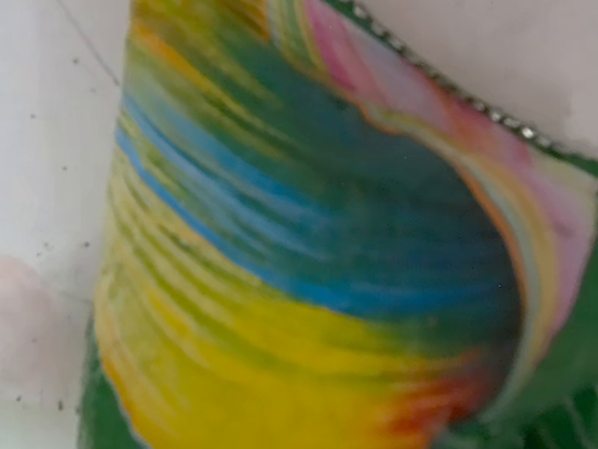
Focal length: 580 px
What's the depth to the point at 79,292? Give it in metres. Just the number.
0.117
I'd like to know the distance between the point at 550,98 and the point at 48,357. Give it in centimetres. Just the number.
10.9
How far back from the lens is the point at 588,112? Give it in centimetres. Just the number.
8.9
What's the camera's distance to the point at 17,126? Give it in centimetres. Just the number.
10.7
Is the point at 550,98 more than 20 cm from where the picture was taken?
No.
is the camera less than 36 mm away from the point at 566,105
No.
